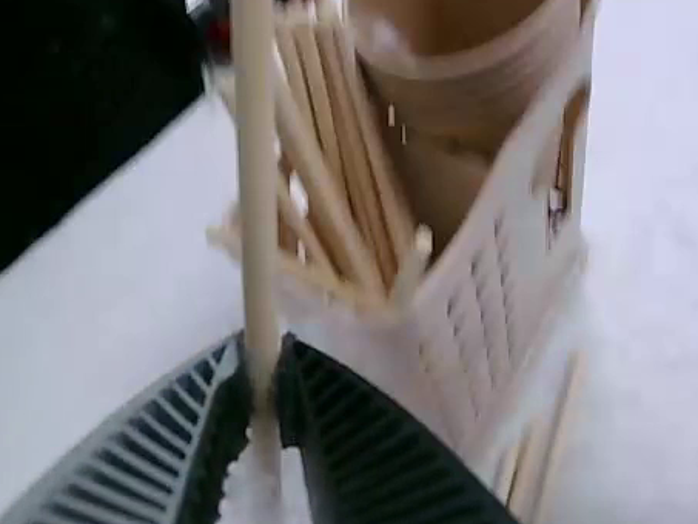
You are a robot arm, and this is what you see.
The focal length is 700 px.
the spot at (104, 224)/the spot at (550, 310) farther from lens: The spot at (104, 224)
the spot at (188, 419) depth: 11.2 cm
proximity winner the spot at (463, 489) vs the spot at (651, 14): The spot at (463, 489)
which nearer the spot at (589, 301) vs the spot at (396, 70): The spot at (396, 70)
